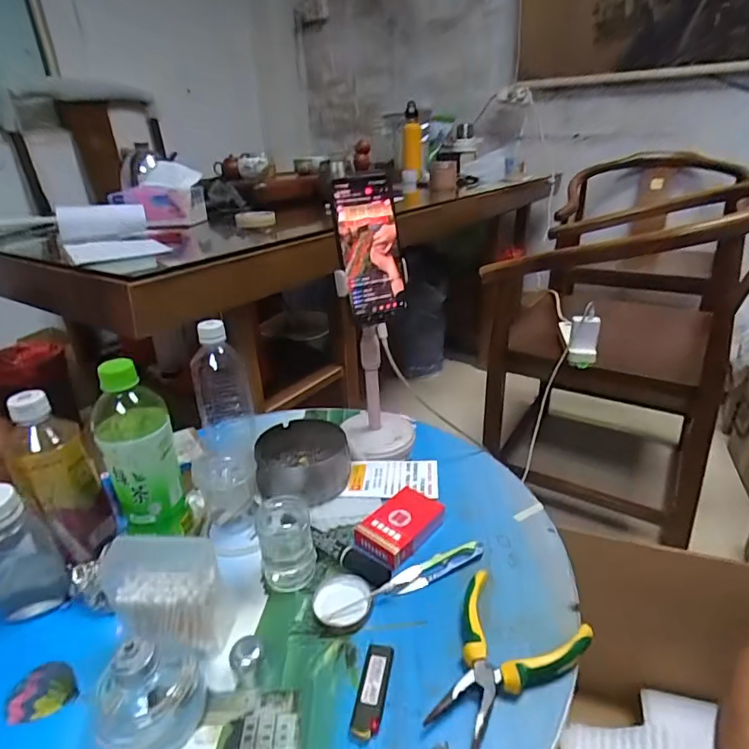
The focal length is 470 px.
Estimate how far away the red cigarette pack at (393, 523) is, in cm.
50.6
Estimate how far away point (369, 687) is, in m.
0.357
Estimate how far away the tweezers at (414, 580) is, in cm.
45.4
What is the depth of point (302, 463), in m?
0.559
